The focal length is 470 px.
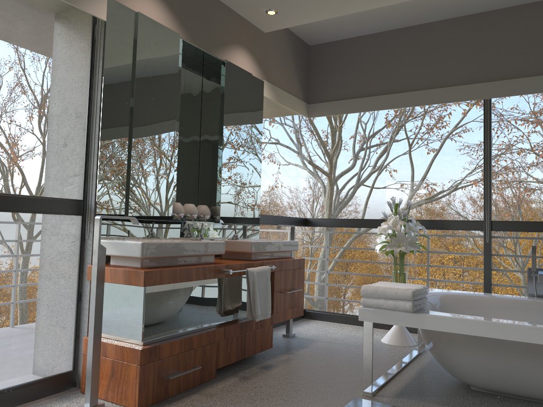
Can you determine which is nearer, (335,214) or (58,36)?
(58,36)

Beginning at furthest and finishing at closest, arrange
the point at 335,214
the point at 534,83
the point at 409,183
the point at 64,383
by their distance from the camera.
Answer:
the point at 335,214, the point at 409,183, the point at 534,83, the point at 64,383

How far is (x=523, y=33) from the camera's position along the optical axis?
4140 millimetres

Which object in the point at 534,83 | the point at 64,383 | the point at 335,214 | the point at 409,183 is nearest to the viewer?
the point at 64,383

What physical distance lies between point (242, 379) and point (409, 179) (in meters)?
4.40

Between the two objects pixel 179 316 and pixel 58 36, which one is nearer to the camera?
pixel 179 316

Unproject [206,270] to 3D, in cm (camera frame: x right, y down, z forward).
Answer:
(-40, 44, 287)

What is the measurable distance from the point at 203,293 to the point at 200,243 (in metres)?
0.31

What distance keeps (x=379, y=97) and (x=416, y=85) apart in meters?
0.37

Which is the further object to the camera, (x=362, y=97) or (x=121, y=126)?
(x=362, y=97)

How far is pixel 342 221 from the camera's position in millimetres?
4912

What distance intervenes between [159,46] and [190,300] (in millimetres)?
1698

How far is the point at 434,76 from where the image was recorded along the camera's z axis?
4510 mm

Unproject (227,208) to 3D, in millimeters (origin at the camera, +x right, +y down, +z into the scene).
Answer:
(-356, 75, 3823)

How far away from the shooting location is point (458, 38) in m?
4.42

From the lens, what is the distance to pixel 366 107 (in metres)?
4.83

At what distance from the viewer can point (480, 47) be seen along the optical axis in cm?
432

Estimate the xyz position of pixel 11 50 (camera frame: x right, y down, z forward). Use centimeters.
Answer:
(-243, -139, 440)

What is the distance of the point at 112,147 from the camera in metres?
2.85

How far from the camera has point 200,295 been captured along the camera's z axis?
290 centimetres

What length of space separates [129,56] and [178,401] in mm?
2076

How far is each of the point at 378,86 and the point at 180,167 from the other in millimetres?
2300

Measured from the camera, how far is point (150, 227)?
3113 mm
